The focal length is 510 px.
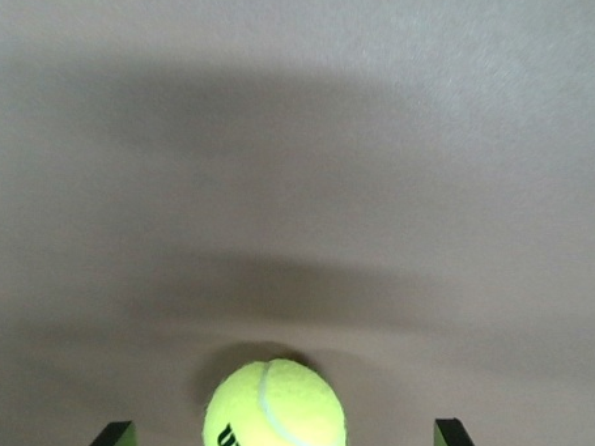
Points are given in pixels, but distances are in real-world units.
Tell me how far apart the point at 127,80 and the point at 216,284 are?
0.101m

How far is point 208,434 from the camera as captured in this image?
0.738 feet

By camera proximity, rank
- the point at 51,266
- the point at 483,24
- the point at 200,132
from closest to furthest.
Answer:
the point at 483,24 < the point at 200,132 < the point at 51,266

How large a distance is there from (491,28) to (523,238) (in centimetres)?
9.3

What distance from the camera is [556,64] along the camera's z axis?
20.6 cm

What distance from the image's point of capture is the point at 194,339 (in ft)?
0.845

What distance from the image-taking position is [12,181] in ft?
0.796

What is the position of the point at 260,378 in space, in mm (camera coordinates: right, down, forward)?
(-16, 70, 224)

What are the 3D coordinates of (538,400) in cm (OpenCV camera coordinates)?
(12.3, 9.1, 24.9)

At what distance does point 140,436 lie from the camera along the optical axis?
0.277 meters

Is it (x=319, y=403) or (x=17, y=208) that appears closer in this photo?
(x=319, y=403)

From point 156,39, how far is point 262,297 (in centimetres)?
12.5

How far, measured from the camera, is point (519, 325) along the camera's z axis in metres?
0.239

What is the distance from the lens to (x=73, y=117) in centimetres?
23.2

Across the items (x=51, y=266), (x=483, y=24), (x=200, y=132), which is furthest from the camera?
(x=51, y=266)

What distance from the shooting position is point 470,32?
206 mm

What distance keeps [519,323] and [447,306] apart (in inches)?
1.43

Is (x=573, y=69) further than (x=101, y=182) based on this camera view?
No

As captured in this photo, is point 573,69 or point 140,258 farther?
point 140,258

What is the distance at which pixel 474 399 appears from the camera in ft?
0.827

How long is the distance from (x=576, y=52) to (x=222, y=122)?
151 mm

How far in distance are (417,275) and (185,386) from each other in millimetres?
135

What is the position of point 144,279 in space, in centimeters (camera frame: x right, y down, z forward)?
(-7.5, 2.8, 25.1)
